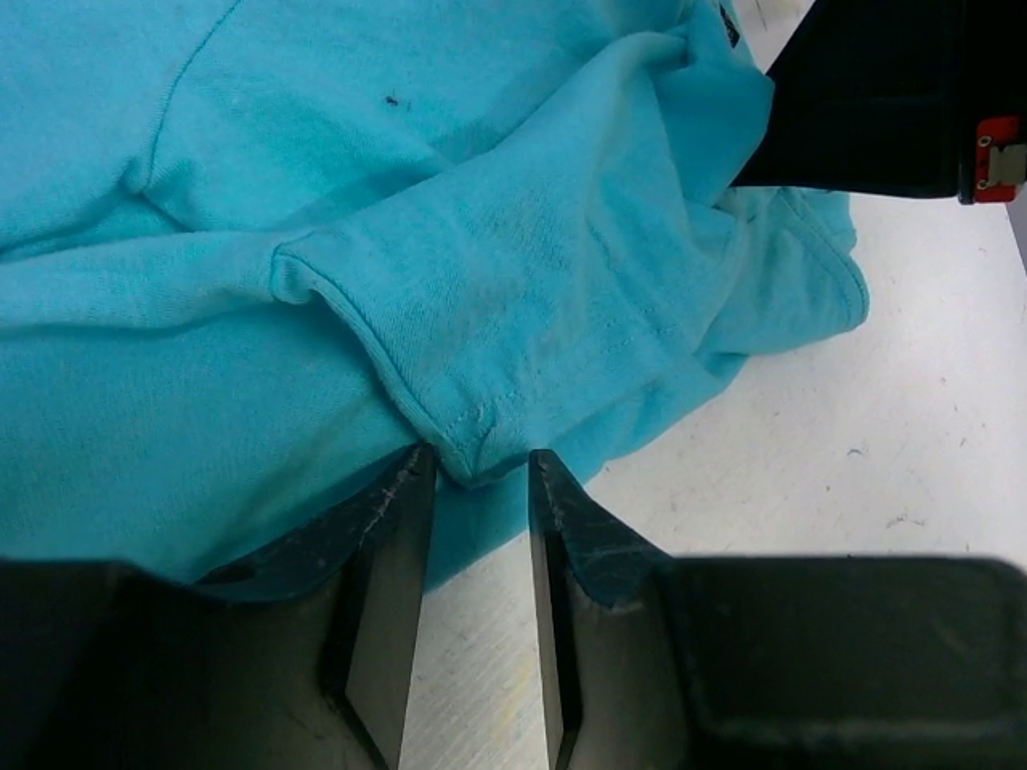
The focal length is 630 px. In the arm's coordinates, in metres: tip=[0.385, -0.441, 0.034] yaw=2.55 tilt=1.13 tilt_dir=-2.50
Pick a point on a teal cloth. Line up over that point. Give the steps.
Teal cloth: at (315, 236)
Spot straight below the gripper: (478, 461)
Offset right in the picture ~ -0.044 m
Offset up in the picture ~ 0.043 m
Picture right, in the arm's axes = (cos(yaw), sin(yaw)) = (cos(2.55), sin(2.55)) = (-0.830, 0.558)
Picture up, in the arm's axes = (-sin(yaw), cos(yaw)) = (-0.558, -0.830)
Move = offset right * picture right + offset up * picture up = -0.044 * (-0.830, 0.558) + 0.043 * (-0.558, -0.830) = (0.013, -0.060) m
New position = tip + move = (0.385, -0.441) + (0.013, -0.060) = (0.398, -0.501) m
Distance to move = sqrt(0.013**2 + (-0.060)**2) = 0.061 m
Lined up to begin with (within 0.02 m)? 0.061 >= 0.02, so no
